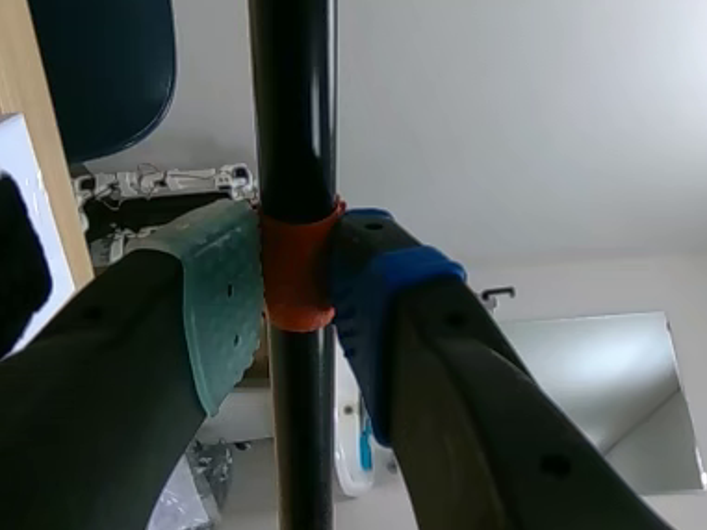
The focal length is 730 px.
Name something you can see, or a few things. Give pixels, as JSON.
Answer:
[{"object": "rod", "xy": [288, 10]}]

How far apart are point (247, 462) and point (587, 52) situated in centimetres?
170.8

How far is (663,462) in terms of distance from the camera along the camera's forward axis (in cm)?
238.2

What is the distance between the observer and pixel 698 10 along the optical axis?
1627 millimetres

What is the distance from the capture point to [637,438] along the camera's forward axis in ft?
7.96

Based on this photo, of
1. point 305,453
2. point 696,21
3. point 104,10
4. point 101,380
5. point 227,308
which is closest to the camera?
point 101,380

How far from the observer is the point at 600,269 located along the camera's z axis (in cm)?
261.0

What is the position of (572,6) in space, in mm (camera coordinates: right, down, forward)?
(500, -591, 1608)

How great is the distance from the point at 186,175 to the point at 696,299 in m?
1.79

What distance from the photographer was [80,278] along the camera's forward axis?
2.020ft

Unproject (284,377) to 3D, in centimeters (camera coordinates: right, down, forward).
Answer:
(-1.2, 1.9, 12.8)

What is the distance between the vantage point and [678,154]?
2.10 meters

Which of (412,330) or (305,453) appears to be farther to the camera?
(305,453)

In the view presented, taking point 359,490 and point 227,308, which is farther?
point 359,490

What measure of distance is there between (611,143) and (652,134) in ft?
0.37

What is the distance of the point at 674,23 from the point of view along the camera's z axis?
5.441ft

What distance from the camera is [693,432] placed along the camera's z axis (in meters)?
2.38

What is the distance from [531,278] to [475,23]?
3.939 feet
